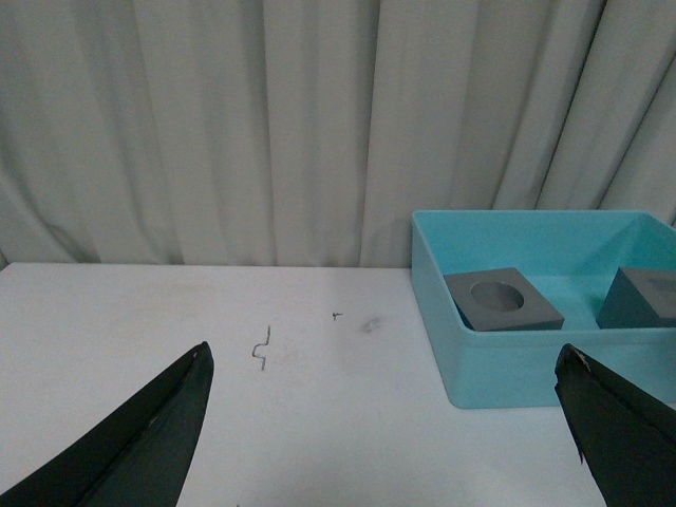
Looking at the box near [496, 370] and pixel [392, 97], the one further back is pixel [392, 97].
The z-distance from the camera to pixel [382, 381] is 17 inches.
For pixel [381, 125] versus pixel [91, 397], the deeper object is pixel [381, 125].
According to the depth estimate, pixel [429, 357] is 18 inches from the camera.
